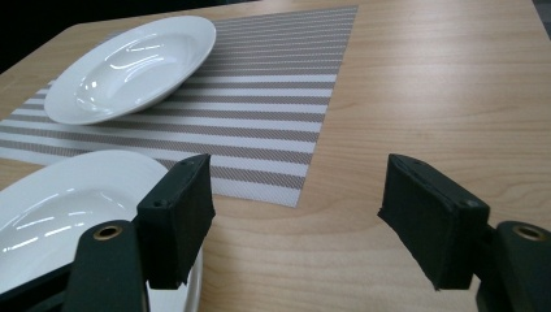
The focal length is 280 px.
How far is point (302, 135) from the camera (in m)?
0.237
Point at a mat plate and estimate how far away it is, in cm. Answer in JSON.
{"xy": [130, 64], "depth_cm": 38.3}
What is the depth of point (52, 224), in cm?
21.3
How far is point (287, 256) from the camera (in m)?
0.176
